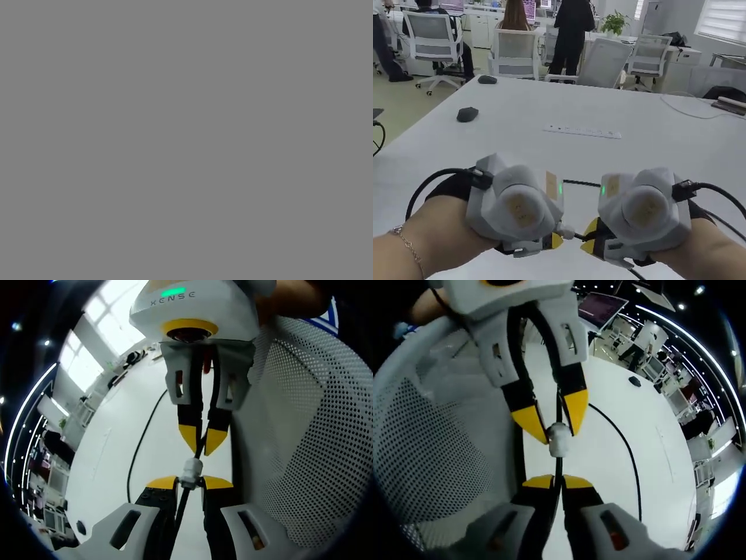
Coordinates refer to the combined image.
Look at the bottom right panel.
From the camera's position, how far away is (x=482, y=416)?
0.223 metres

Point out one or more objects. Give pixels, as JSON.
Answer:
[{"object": "cable gland", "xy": [559, 439]}]

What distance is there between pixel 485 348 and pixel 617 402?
44.2 cm

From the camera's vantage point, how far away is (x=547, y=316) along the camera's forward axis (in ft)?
0.202

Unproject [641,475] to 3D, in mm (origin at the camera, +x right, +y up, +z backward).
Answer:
(239, -156, -277)

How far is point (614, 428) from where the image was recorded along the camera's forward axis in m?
0.335

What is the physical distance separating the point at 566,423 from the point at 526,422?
0.193m

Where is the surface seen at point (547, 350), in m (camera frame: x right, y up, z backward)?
(-0.009, 0.055, -0.084)

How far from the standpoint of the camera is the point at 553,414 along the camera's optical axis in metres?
0.290

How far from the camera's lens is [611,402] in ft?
1.310

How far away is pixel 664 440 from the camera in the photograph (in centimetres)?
42.5

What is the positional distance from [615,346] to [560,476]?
509.2 cm

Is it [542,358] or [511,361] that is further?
[542,358]

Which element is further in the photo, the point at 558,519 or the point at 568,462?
the point at 568,462

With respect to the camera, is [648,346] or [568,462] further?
[648,346]

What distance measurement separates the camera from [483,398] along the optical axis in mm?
244

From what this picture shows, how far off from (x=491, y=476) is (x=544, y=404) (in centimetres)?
20.3

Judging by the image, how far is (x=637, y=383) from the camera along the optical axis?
1.913 feet
